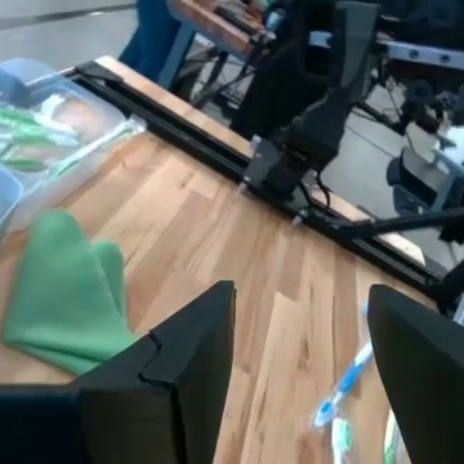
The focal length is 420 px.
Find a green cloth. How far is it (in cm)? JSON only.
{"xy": [67, 317], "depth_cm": 36.0}
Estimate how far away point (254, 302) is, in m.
0.522
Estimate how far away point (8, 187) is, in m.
0.349
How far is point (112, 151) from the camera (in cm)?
60.1
